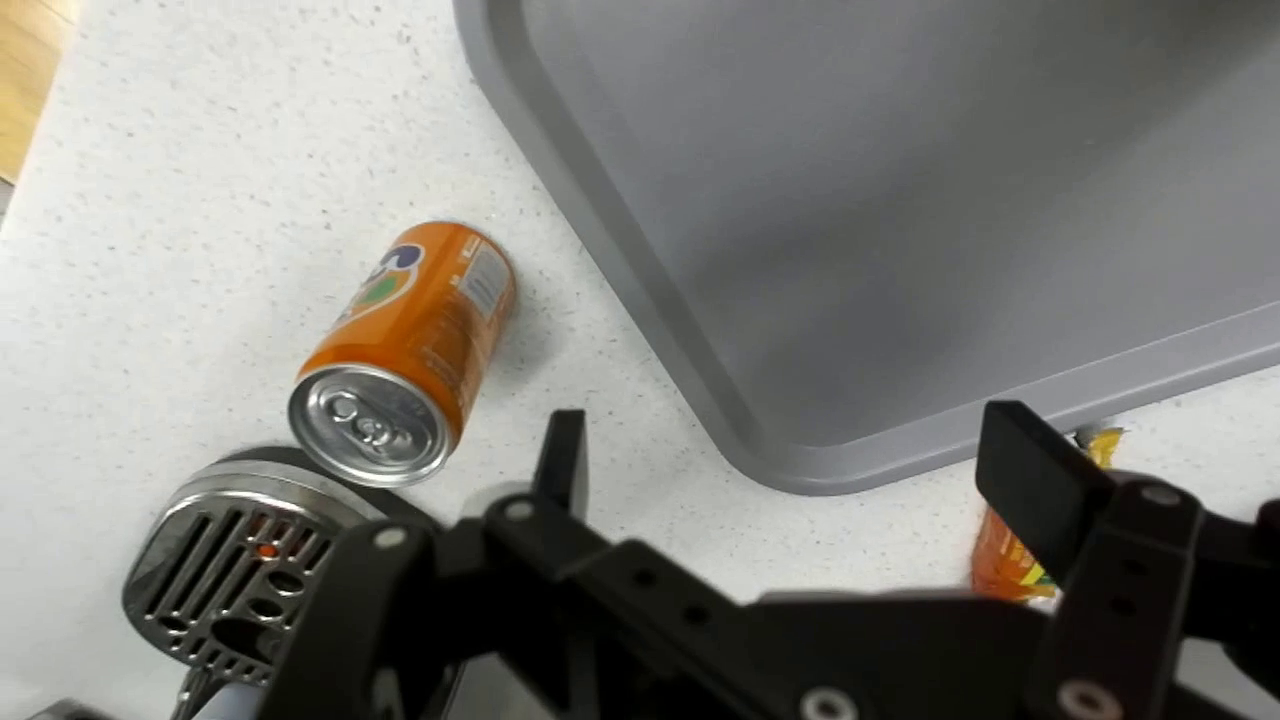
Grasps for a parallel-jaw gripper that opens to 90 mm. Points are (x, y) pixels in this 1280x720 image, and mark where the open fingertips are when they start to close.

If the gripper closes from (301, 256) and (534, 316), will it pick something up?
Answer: No

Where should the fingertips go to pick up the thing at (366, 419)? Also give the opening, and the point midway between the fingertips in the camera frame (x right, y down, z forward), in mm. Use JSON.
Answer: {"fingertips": [[295, 322], [496, 420]], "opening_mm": 78, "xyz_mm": [-89, 8, 264]}

